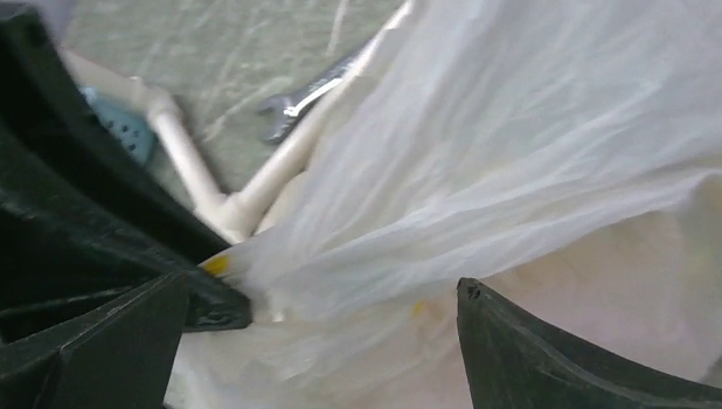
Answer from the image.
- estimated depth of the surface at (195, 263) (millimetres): 181
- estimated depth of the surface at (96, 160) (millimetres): 162
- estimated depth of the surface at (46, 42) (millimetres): 156
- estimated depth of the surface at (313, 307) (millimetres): 169
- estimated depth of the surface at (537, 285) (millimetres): 194
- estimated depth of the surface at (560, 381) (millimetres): 79
